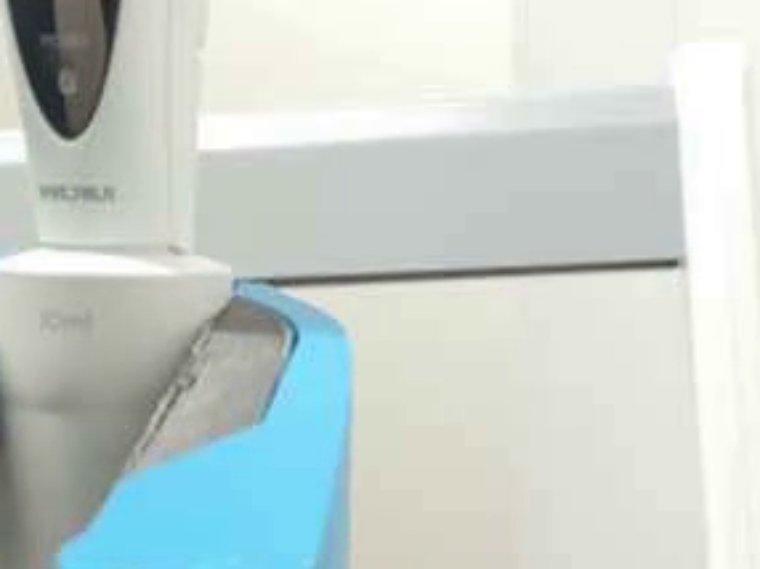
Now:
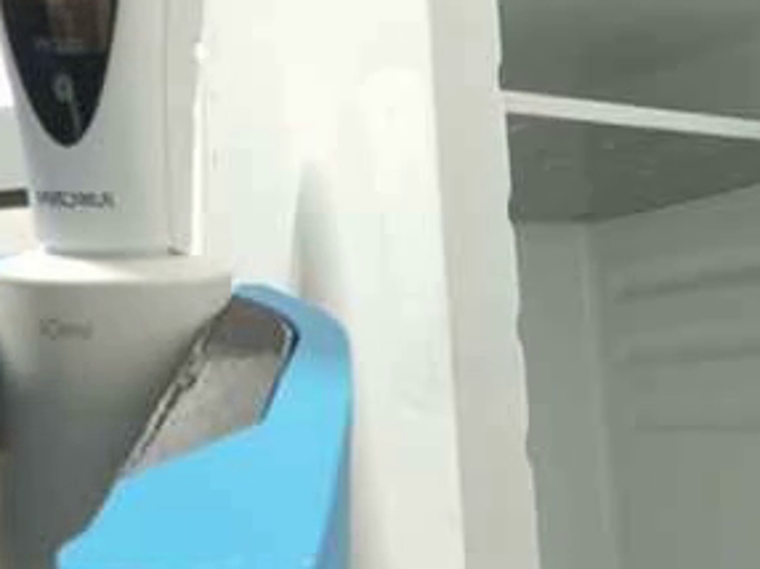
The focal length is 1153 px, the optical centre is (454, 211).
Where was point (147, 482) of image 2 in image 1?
on the gripper
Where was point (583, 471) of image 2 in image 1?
out of view
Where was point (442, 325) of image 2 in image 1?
out of view
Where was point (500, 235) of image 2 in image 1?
out of view
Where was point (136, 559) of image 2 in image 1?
on the gripper
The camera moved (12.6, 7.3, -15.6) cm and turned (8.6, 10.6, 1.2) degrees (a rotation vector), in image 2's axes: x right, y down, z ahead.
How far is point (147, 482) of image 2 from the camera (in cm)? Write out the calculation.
Match in image 1: it moves with the camera, so can't triangulate
Depth by eye: about 8.8 cm
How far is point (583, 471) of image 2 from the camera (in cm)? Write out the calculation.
Match in image 1: out of view, so can't triangulate
Depth by eye: about 78.1 cm
